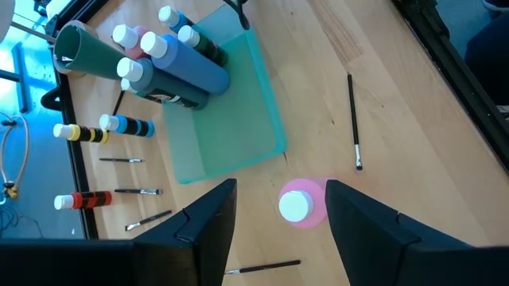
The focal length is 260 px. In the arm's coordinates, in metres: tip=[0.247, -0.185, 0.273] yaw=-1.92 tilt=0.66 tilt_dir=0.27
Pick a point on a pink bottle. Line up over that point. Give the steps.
Pink bottle: pixel (301, 204)
Spot straight below the gripper: (346, 190)
Gap right in the image ≈ -0.023 m
Gap up in the image ≈ -0.012 m
Image right, in the arm's axes = (cos(yaw), sin(yaw)) = (cos(-1.92), sin(-1.92)) = (-0.342, -0.940)
Image up, in the arm's axes = (-sin(yaw), cos(yaw)) = (0.940, -0.342)
Move = gap right × image right + gap up × image up = -0.023 × (-0.342, -0.940) + (-0.012) × (0.940, -0.342) = (-0.003, 0.026) m
Target = tip + move = (0.247, -0.185) + (-0.003, 0.026) = (0.244, -0.159) m
Length of the move = √((-0.003)² + 0.026²) = 0.026 m
Lined up already (within 0.02 m)? 0.026 ≥ 0.02, so no
